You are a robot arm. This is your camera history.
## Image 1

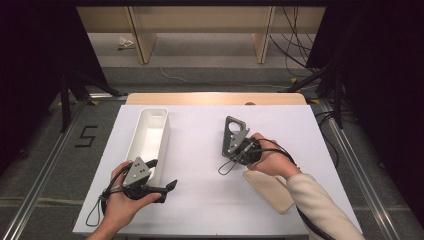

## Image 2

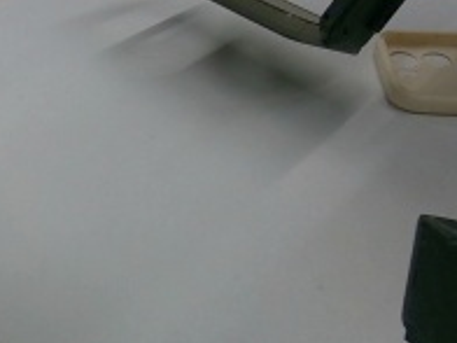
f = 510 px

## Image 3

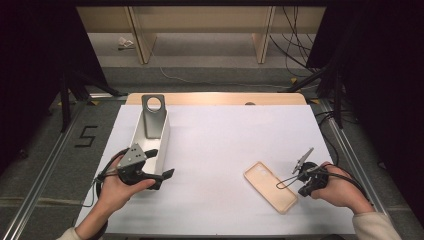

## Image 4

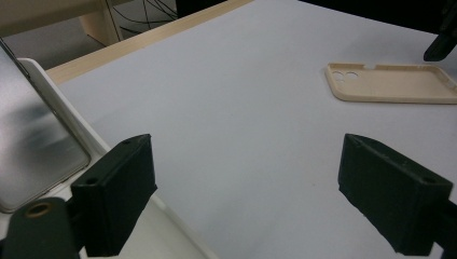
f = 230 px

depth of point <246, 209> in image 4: 21cm
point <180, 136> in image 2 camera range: 29cm
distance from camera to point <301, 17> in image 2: 29cm
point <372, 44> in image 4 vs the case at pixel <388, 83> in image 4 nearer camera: The case at pixel <388, 83> in image 4
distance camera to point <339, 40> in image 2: 27cm
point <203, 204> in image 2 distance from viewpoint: 25cm
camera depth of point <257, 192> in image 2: 26cm
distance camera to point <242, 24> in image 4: 48cm
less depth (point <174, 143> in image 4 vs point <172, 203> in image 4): Point <172, 203> in image 4
